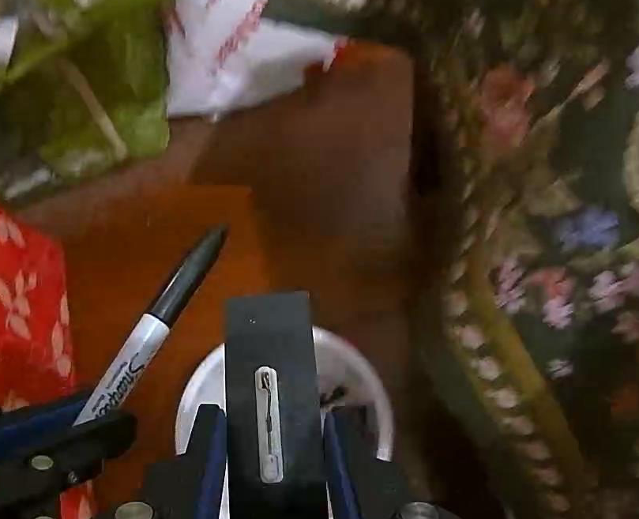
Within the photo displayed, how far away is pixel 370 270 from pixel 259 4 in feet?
1.33

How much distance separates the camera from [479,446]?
250 mm

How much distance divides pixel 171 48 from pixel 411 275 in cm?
50.3

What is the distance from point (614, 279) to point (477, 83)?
0.14 m

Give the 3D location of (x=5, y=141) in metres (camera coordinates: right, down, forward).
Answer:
(-0.482, -0.198, 0.632)

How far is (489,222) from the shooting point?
0.758 ft

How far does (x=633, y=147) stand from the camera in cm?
14.7

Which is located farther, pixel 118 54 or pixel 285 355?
pixel 118 54

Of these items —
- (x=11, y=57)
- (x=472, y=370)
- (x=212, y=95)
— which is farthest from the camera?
(x=212, y=95)

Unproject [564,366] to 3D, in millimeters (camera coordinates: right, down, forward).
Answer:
(112, 46, 198)

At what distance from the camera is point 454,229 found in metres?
0.28

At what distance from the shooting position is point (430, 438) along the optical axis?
21.68 inches

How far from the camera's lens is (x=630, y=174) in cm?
15.0

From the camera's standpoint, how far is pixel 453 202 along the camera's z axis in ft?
0.95

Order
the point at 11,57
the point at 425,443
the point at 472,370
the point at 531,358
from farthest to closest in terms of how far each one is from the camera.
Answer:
the point at 425,443, the point at 11,57, the point at 472,370, the point at 531,358

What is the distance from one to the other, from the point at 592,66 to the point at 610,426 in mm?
149

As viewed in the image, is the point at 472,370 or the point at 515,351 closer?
the point at 515,351

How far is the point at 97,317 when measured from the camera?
0.66 meters

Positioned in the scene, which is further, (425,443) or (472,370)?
(425,443)

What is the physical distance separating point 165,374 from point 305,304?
1.765 ft

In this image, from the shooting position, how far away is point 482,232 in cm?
23.5

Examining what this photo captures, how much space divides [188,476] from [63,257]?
0.72 metres

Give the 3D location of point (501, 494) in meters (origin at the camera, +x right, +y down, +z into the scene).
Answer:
(0.112, 0.136, 0.251)
